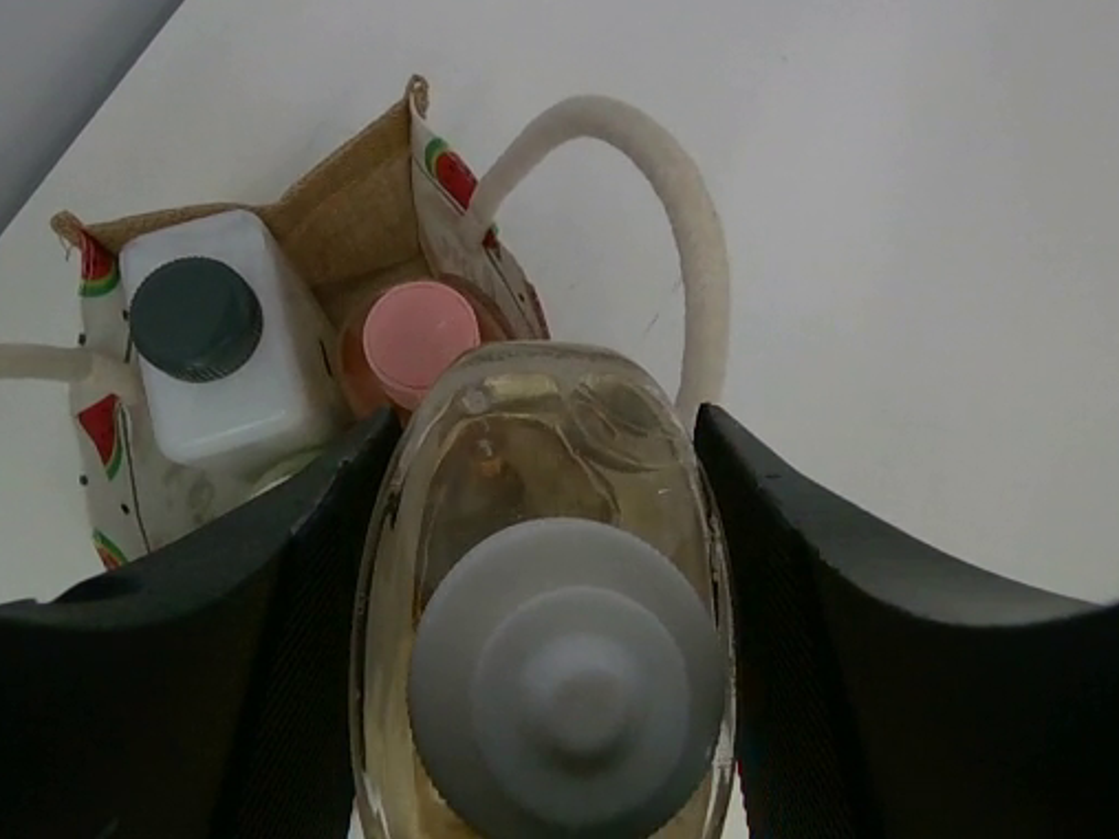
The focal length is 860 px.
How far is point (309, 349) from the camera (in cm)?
28.1
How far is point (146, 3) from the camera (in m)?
0.483
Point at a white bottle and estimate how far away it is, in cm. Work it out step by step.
Position in the image: (232, 335)
Opposite edges: (205, 216), (264, 469)
Size in pixels = √((264 - 205)² + (469 - 216)²) = 260 px
True size ≈ 8.1 cm
Distance from the camera = focal length × true size / size in pixels = 860 × 8.1 / 260 = 26.8 cm
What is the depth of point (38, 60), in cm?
43.1
